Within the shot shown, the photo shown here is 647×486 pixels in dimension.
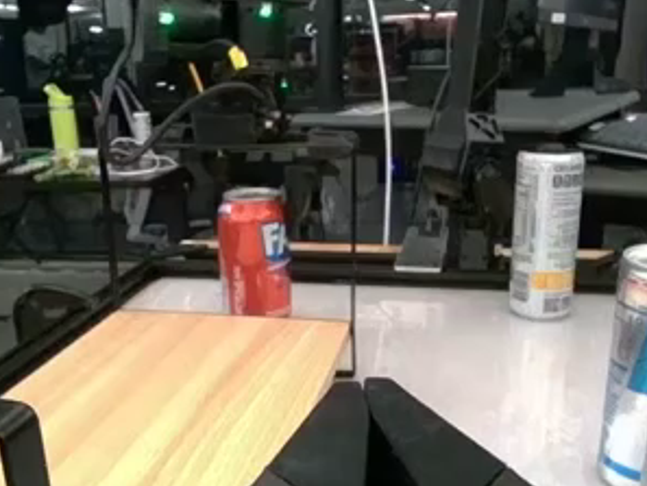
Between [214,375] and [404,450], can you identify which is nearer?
[404,450]

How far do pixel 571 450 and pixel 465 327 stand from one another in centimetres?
21.0

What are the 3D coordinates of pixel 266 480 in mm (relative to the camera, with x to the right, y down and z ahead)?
(-6, 24, 70)

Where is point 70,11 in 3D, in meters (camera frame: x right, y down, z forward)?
(-1.230, -1.116, 3.422)

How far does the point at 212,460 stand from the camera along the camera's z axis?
1.155ft

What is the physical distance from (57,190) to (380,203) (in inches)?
48.99

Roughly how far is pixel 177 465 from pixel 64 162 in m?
2.022

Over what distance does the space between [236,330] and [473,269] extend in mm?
332

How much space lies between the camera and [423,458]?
7.6 cm

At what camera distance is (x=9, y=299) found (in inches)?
126.87

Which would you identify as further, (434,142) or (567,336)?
(434,142)

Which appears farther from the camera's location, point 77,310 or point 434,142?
point 434,142

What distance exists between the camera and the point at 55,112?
91.74 inches

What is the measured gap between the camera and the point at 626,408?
1.262ft

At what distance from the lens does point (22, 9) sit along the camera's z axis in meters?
3.417

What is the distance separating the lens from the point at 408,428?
0.085 meters

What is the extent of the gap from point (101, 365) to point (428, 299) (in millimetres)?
358

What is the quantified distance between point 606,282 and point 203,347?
443 millimetres

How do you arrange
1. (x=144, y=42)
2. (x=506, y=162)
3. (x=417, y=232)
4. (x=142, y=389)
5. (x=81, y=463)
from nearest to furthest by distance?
1. (x=81, y=463)
2. (x=142, y=389)
3. (x=144, y=42)
4. (x=506, y=162)
5. (x=417, y=232)

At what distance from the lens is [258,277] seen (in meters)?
0.636

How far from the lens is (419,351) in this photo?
0.597 meters

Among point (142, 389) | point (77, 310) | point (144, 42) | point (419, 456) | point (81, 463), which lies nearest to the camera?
point (419, 456)

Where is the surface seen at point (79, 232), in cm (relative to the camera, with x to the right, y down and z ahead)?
(-122.8, -5.2, 349.0)
